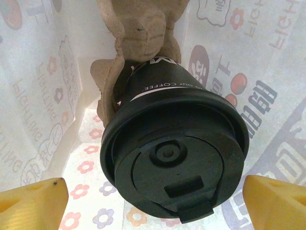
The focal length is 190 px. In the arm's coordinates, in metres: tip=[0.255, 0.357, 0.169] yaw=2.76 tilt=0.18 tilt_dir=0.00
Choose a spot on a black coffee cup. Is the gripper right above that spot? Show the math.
Black coffee cup: at (172, 144)
Going straight down, the gripper lands at: (158, 173)
Gap right in the image ≈ 0.007 m
Gap up in the image ≈ 0.020 m
Image right, in the arm's axes = (cos(yaw), sin(yaw)) = (cos(2.76), sin(2.76)) = (-0.928, 0.372)
Image up, in the arm's axes = (-sin(yaw), cos(yaw)) = (-0.372, -0.928)
Move = gap right × image right + gap up × image up = 0.007 × (-0.928, 0.372) + 0.020 × (-0.372, -0.928) = (-0.014, -0.016) m
Goal = tip + move = (0.255, 0.357) + (-0.014, -0.016) = (0.241, 0.341) m
Length of the move = √((-0.014)² + (-0.016)²) = 0.021 m
Lined up (within 0.02 m)? 0.021 ≥ 0.02, so no
